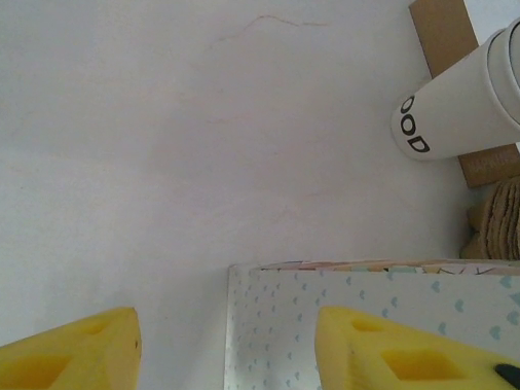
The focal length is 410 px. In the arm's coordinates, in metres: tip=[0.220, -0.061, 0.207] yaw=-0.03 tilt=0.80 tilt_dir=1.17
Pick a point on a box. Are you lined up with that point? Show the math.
Box: pixel (439, 12)
Where the gripper would land if lowered straight down: (126, 307)
Error right in the image ≈ 0.284 m
Error up in the image ≈ 0.274 m
Image right, in the arm's axes = (cos(yaw), sin(yaw)) = (cos(-0.03), sin(-0.03)) = (1.000, -0.030)
Image up, in the arm's axes = (-sin(yaw), cos(yaw)) = (0.030, 1.000)
Move = error right · image right + error up · image up = 0.284 · (1.000, -0.030) + 0.274 · (0.030, 1.000) = (0.292, 0.265) m
Target = tip + move = (0.220, -0.061) + (0.292, 0.265) = (0.512, 0.204) m
Distance to move = √(0.292² + 0.265²) = 0.394 m
Lined up (within 0.02 m)? 0.394 ≥ 0.02, so no
